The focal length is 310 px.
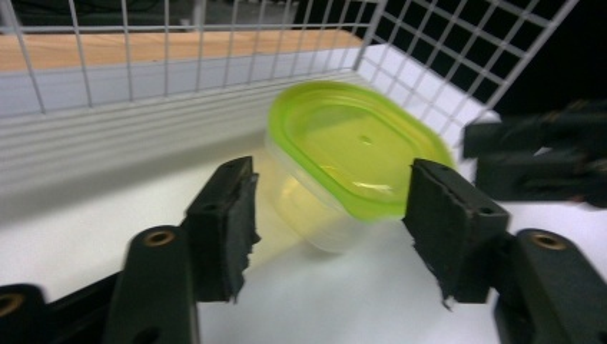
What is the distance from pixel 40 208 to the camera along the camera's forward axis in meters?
0.150

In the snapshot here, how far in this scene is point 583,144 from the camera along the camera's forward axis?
0.552ft

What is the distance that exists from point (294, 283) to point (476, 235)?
0.126 meters

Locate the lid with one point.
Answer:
[358,148]

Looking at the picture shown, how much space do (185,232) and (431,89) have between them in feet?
1.416

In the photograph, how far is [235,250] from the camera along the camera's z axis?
7.8cm

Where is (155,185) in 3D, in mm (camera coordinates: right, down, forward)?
(-85, 8, 178)

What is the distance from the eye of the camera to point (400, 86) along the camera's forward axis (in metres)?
0.389

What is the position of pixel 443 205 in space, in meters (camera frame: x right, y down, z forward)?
(0.037, 0.009, 0.082)

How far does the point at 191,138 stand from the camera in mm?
214

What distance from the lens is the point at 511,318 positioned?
6.4 centimetres

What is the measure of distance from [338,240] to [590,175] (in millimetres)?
133

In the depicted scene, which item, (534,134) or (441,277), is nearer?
(441,277)

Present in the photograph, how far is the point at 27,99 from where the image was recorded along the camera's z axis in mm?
195

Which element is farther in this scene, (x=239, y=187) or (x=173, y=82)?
(x=173, y=82)

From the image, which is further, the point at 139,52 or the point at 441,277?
the point at 139,52

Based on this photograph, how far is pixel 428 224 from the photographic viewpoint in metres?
0.088

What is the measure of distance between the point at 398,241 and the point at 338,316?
3.07 inches
